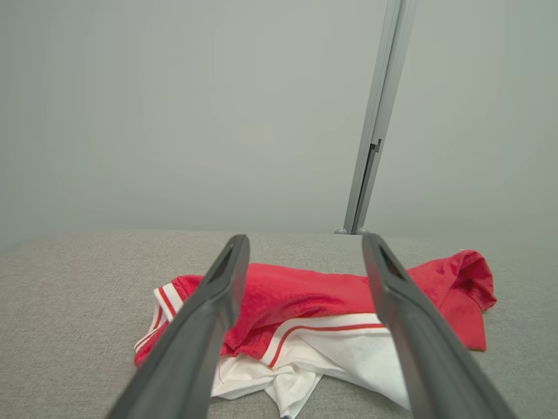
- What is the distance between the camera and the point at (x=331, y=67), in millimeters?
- 617 millimeters
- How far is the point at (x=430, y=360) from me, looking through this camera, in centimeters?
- 5.6 centimeters
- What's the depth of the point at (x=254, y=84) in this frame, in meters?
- 0.615 meters
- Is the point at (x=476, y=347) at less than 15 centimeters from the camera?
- no
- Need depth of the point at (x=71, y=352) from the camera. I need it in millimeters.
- 253 millimeters
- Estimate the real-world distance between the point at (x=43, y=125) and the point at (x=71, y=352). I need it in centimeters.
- 54.2 centimeters
